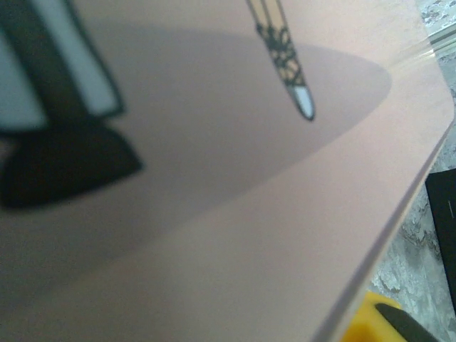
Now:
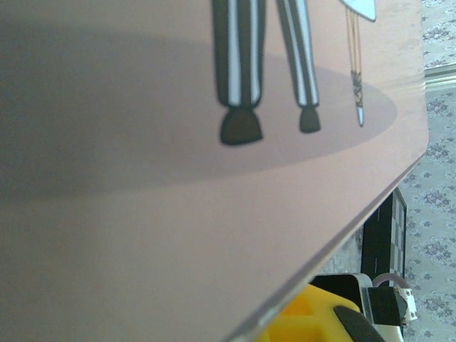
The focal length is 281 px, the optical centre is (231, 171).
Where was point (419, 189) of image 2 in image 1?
out of view
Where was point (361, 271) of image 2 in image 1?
[450, 287]
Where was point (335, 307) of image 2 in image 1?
on the gripper
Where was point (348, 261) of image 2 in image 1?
[428, 281]
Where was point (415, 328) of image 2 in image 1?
out of view
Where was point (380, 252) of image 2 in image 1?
out of view
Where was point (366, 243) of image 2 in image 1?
[444, 248]
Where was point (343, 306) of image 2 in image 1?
on the gripper
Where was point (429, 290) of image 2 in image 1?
out of view
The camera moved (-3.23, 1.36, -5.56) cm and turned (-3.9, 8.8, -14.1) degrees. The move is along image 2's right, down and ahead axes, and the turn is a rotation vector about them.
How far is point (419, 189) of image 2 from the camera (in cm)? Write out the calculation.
In image 1: out of view, so can't triangulate
Estimated depth ≈ 66.1 cm
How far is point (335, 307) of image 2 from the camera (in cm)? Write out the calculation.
In image 1: it moves with the camera, so can't triangulate
Estimated depth ≈ 6.1 cm
